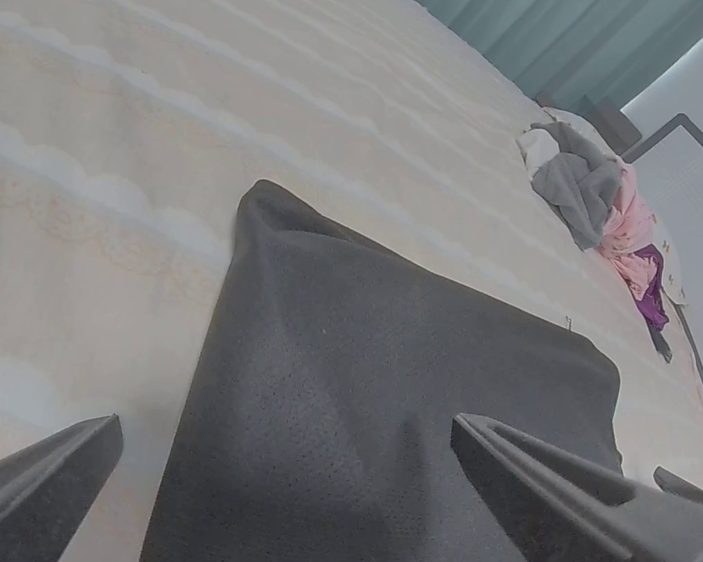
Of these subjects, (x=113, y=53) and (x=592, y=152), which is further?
(x=592, y=152)

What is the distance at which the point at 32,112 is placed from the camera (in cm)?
10.1

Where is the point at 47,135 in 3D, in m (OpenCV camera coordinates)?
(-0.117, -0.056, 0.102)

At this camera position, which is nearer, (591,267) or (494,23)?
(591,267)

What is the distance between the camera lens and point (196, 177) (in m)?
0.139

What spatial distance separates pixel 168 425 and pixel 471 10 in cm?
169.0

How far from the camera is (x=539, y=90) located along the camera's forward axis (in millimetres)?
1497

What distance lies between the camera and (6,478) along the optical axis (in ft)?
0.147

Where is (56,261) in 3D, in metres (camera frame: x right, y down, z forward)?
(-0.092, -0.005, 0.090)

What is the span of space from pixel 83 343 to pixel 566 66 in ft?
6.380

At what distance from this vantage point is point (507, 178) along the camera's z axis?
406 millimetres

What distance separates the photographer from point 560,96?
4.963ft

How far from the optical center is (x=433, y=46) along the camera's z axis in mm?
613

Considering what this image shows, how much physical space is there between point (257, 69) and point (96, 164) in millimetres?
142

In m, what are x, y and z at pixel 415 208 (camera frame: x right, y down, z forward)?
(0.043, -0.047, 0.236)

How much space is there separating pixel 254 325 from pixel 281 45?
0.792 ft

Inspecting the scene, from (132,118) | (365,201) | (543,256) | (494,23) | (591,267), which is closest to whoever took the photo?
(132,118)

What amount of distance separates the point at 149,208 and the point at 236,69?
129 millimetres

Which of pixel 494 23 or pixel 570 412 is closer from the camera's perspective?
pixel 570 412

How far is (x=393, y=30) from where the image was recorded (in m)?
0.497

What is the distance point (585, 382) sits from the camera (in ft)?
0.832

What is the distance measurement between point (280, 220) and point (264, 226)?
10 millimetres

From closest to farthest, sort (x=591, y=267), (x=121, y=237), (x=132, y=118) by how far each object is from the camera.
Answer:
(x=121, y=237), (x=132, y=118), (x=591, y=267)
